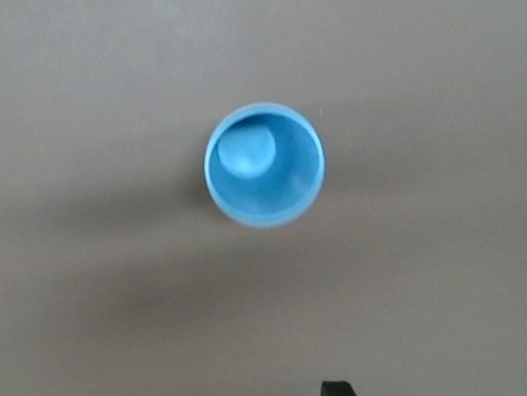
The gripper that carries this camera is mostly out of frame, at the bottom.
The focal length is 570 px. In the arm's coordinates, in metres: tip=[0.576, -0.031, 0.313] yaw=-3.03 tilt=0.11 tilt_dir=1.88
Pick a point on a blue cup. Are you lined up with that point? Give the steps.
Blue cup: at (263, 165)
Spot straight below the gripper: (171, 179)
Gap right in the picture ~ 0.080 m
Gap up in the picture ~ 0.010 m
Picture right, in the arm's axes = (cos(yaw), sin(yaw)) = (cos(-3.03), sin(-3.03)) = (-0.994, -0.111)
Picture up, in the arm's axes = (-sin(yaw), cos(yaw)) = (0.111, -0.994)
Move = gap right * picture right + gap up * picture up = 0.080 * (-0.994, -0.111) + 0.010 * (0.111, -0.994) = (-0.078, -0.019) m
New position = tip + move = (0.576, -0.031) + (-0.078, -0.019) = (0.498, -0.050) m
Distance to move = sqrt((-0.078)**2 + (-0.019)**2) = 0.080 m
Lined up (within 0.02 m)? 0.080 >= 0.02, so no
